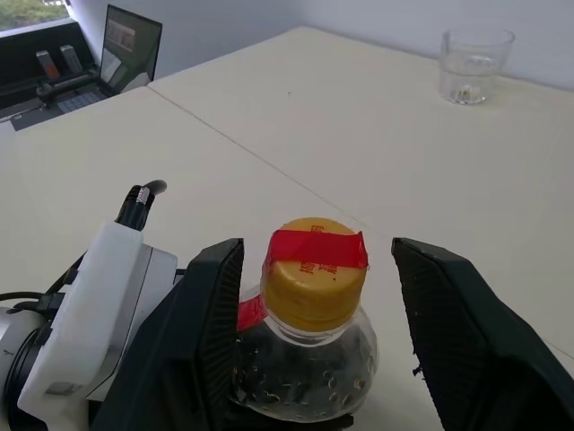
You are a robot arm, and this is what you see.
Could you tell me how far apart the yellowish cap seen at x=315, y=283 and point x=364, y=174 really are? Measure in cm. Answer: I get 31.9 cm.
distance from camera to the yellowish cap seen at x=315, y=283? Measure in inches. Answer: Somewhere near 3.4 in.
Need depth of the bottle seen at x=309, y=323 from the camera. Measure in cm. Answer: Roughly 9.1 cm from the viewpoint.
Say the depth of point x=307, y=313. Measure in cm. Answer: The camera is 8.9 cm from point x=307, y=313.
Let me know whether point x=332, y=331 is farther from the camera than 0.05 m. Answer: Yes.
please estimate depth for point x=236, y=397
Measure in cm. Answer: 12.1 cm, roughly.
